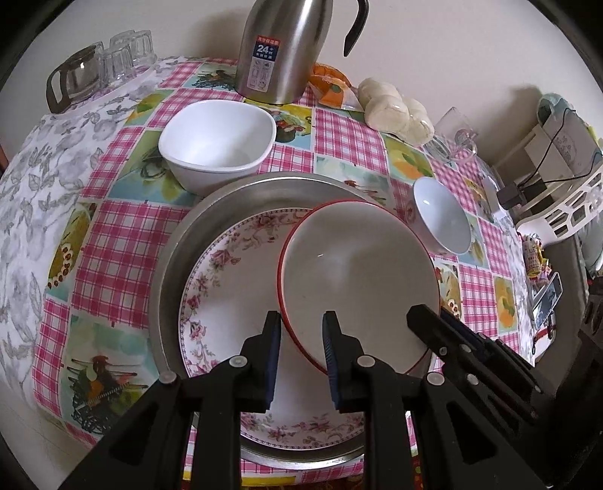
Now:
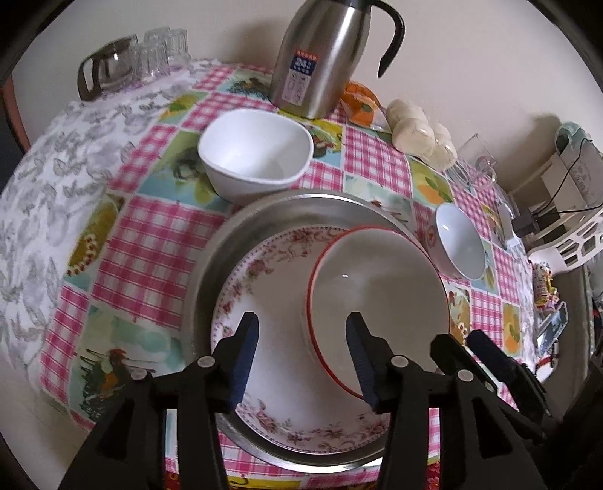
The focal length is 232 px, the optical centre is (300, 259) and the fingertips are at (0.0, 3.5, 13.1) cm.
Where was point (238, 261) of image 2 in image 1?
[201, 253]
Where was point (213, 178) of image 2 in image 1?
[176, 173]
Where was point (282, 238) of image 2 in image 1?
[245, 224]
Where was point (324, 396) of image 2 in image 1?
[307, 388]
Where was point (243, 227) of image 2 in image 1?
[204, 217]
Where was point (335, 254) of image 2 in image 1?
[303, 235]
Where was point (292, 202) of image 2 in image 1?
[255, 187]
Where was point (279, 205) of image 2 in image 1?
[242, 192]
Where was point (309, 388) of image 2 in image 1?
[289, 380]
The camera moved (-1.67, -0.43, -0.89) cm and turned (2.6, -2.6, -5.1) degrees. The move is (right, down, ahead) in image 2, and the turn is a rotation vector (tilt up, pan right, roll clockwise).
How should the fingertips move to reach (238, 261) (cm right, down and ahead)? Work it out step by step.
Match in image 1: (201, 253)
Lens distortion: too large to triangulate
Estimated depth ≈ 16.1 cm
Right of the camera = (x - centre x) * depth / focal length = (238 - 300) * 16.1 / 232 = -4.3 cm
Down from the camera = (y - centre y) * depth / focal length = (261 - 259) * 16.1 / 232 = 0.1 cm
Offset = (right, down, depth) - fingertips = (-4.3, 0.1, 16.1) - (0.0, 3.5, 13.1) = (-4.3, -3.4, 3.0) cm
Between the fingers? no
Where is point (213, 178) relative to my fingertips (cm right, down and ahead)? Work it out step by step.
Match in image 1: (176, 173)
Lens distortion: too large to triangulate
Estimated depth ≈ 20.0 cm
Right of the camera ≈ -8.3 cm
Down from the camera ≈ -7.6 cm
Offset = (right, down, depth) - fingertips = (-8.3, -7.6, 20.0) - (0.0, 3.5, 13.1) = (-8.3, -11.1, 6.9) cm
Between the fingers? no
